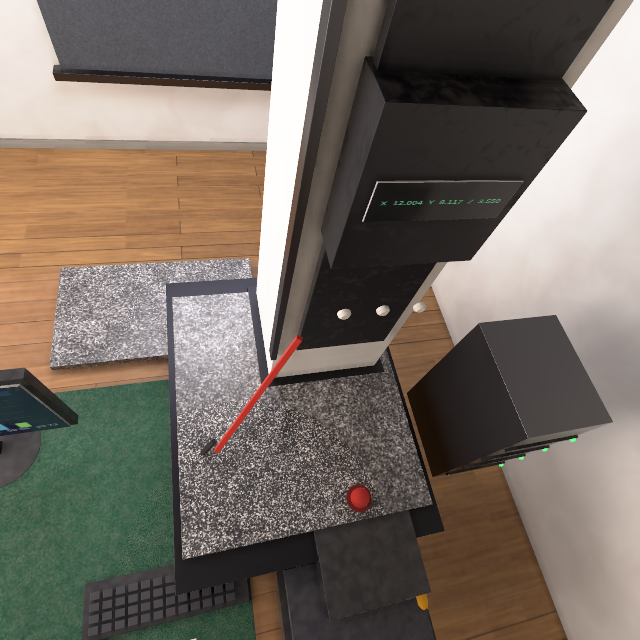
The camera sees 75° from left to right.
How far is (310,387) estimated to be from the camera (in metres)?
1.774

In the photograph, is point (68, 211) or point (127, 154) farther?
point (127, 154)

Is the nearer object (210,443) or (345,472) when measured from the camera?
(210,443)

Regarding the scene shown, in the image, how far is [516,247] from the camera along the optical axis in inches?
97.97

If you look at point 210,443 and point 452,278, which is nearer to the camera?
point 210,443

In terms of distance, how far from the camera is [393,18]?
57.0cm

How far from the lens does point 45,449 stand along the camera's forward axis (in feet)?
5.640

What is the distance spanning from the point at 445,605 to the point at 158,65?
407.8 cm

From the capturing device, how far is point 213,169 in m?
3.732

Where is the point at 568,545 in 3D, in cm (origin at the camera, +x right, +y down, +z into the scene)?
(138.7, 125.8, 230.5)

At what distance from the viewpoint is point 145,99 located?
10.961 feet

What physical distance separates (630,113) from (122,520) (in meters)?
2.700

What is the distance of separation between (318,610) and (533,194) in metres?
2.282

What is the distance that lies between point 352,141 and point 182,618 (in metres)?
1.709

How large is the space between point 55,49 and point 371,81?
3305 mm

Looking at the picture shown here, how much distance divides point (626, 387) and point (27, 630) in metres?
2.580

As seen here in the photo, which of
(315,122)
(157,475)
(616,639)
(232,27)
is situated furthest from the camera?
(232,27)

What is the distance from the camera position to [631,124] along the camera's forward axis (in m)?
1.764

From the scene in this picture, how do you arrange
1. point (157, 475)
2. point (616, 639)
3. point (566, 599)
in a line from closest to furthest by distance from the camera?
point (157, 475) → point (616, 639) → point (566, 599)

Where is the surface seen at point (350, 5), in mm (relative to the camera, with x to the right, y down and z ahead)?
(43, -438, 576)

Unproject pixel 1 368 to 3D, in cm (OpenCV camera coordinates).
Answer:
(-142.9, 21.8, 185.3)

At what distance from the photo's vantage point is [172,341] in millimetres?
1801

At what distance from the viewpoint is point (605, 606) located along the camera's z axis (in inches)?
82.94
